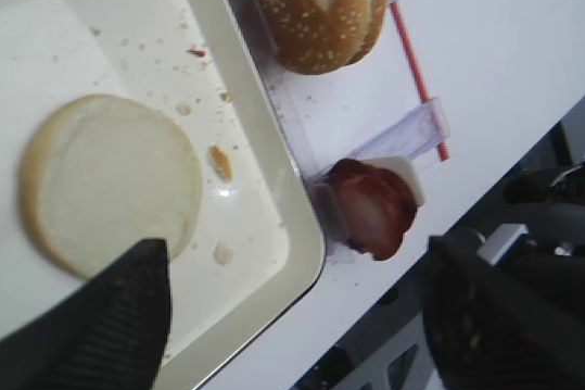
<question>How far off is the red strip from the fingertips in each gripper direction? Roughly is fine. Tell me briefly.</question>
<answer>Looks like 88 mm to the right, 11 mm up and 344 mm forward.</answer>
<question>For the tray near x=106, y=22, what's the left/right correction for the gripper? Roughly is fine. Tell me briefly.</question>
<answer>Best guess: 96 mm to the left.</answer>
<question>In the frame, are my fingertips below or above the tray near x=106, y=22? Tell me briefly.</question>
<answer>The fingertips appear below the tray near x=106, y=22 in the frame.</answer>
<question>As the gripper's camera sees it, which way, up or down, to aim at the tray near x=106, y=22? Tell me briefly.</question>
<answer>It has to go up to point at the tray near x=106, y=22.</answer>
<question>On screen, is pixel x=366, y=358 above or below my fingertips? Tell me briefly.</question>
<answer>In the picture, pixel x=366, y=358 is below the fingertips.</answer>
